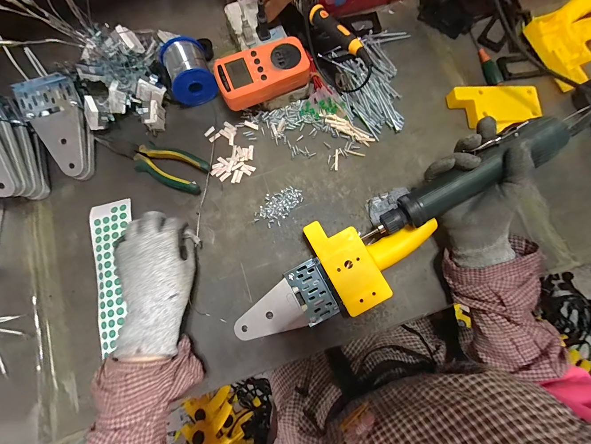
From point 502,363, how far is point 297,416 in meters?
0.34

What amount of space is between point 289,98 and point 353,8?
0.20 metres

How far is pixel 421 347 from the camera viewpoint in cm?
45.2

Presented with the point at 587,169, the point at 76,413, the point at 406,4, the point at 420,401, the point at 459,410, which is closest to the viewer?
the point at 459,410

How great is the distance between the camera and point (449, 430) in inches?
9.29

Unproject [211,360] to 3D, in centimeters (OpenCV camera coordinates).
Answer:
(-11.1, 18.2, 35.3)

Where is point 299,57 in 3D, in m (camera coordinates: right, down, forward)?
(0.005, -0.230, 0.375)

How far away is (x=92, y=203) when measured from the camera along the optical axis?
0.40 meters

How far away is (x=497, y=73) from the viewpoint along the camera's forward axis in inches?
17.01

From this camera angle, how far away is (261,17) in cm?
39.2

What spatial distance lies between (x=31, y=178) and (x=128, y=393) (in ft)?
1.11

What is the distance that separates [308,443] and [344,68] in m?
0.60

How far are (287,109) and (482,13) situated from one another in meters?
0.37

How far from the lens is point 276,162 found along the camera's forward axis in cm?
41.3

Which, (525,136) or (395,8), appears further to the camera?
(395,8)

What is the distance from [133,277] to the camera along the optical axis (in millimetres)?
303

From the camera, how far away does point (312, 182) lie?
1.337 feet

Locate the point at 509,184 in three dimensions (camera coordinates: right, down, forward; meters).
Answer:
(0.234, -0.041, 0.294)

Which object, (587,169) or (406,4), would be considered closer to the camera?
(587,169)

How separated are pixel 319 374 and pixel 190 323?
0.821 ft

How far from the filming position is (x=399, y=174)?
0.41m

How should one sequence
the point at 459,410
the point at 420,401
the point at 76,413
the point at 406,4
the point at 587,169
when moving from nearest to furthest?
the point at 459,410 < the point at 420,401 < the point at 76,413 < the point at 587,169 < the point at 406,4
